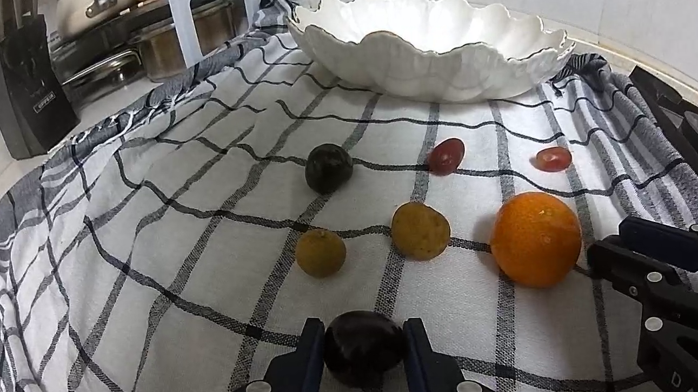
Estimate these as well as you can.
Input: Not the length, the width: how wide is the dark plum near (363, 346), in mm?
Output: 28
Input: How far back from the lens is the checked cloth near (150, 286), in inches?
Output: 5.9
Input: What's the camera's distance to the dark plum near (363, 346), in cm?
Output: 10.4
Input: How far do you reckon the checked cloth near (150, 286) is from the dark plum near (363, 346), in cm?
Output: 12.2
